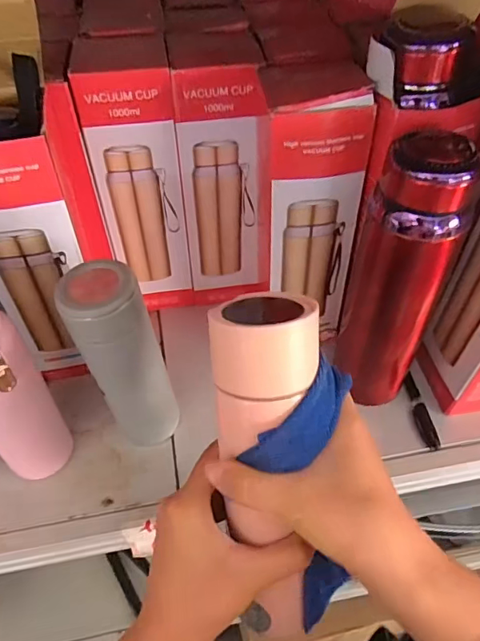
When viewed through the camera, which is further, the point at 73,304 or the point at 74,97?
the point at 74,97

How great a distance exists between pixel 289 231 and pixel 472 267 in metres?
0.175

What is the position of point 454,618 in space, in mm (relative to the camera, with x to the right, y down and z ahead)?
(107, 148, 237)

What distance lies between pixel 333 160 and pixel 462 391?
0.273 meters

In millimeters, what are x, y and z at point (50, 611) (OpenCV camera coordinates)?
(-359, 551, 899)

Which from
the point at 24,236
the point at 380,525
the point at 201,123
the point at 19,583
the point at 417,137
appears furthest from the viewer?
the point at 19,583

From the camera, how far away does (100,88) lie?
0.411 m

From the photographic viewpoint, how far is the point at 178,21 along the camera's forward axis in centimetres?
48.8

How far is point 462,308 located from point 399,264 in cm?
12.1

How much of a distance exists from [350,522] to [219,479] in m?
0.075

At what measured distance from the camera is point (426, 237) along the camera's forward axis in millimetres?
371

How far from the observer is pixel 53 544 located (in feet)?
1.481

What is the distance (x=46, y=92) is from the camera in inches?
15.95

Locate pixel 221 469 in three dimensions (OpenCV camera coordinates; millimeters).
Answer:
(-11, 86, 274)

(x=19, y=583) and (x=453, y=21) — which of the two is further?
(x=19, y=583)

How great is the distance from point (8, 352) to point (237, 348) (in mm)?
197

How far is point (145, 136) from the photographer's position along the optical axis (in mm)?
452

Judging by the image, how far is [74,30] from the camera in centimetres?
46.6

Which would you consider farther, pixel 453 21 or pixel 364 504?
pixel 453 21

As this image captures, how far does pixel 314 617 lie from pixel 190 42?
0.494 m

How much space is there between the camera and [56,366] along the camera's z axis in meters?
0.548

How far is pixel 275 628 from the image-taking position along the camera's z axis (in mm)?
1029

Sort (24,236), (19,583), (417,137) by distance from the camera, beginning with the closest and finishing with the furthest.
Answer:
(417,137) → (24,236) → (19,583)
